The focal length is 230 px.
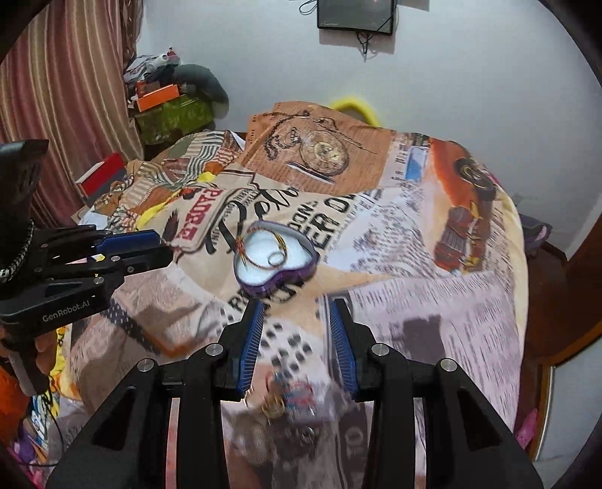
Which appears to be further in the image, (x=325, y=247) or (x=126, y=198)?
(x=126, y=198)

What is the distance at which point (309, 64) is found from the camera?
1033 mm

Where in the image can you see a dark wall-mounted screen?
[356,14]

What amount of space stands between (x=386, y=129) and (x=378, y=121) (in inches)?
24.02

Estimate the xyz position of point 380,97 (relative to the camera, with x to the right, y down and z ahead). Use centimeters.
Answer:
(49.1, -84.8, 103.4)

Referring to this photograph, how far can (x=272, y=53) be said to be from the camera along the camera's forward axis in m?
1.04

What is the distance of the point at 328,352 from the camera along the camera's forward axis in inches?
7.84

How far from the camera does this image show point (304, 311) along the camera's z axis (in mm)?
229

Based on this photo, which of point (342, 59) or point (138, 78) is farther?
point (138, 78)

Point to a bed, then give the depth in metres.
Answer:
(432, 301), 0.237 metres

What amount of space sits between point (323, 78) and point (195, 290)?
134.4cm

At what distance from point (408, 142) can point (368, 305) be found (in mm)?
634

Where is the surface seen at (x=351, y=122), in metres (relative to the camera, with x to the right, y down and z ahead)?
(0.181, -0.393, 0.632)

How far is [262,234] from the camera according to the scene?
12.06 inches

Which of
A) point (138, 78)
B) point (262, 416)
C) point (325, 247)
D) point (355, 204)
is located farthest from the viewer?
point (138, 78)

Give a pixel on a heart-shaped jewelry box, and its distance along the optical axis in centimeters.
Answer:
[276,259], 28.7 centimeters

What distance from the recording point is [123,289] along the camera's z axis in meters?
0.28

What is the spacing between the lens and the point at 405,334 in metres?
0.21

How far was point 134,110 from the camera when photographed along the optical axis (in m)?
1.13

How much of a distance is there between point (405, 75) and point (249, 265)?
1.29 metres
